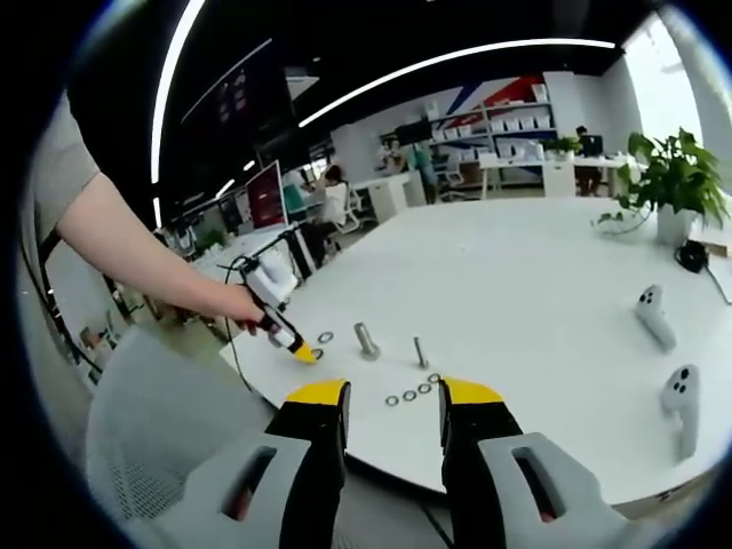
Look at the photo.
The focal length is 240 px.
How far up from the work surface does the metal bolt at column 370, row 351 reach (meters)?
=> 0.066
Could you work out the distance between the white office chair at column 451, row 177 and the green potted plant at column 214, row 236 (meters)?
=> 4.615
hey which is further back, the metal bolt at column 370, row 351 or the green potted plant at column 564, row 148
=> green potted plant
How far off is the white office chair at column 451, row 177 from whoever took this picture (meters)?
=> 4.810
